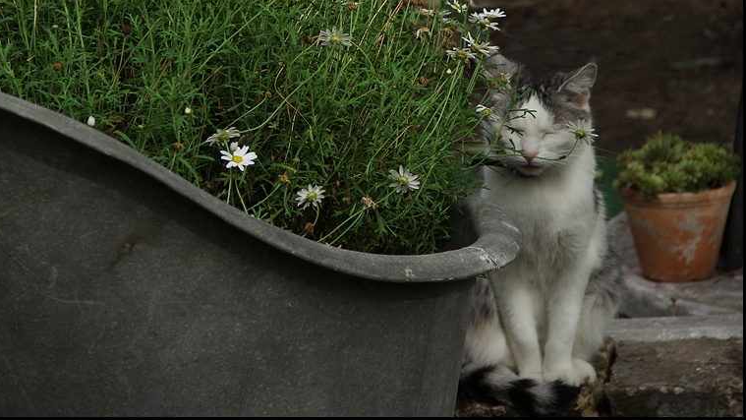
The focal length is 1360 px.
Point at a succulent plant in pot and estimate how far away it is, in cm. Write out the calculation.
Location: (677, 205)
Edge pixels: (675, 136), (679, 281)
Span in the image = √((679 − 675)² + (281 − 136)²) = 145 px
Real span ≈ 16.6 cm
Depth = focal length × real span ÷ span in the image = 1360 × 16.6 ÷ 145 = 155.7 cm
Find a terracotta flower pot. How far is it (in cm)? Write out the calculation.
Location: (678, 232)
Edge pixels: (635, 245), (726, 217)
Span in the image = √((726 − 635)² + (245 − 217)²) = 95 px
Real span ≈ 10.9 cm
Depth = focal length × real span ÷ span in the image = 1360 × 10.9 ÷ 95 = 156.0 cm
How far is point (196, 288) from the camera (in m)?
0.94
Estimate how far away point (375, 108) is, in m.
1.02
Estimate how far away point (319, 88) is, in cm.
100.2
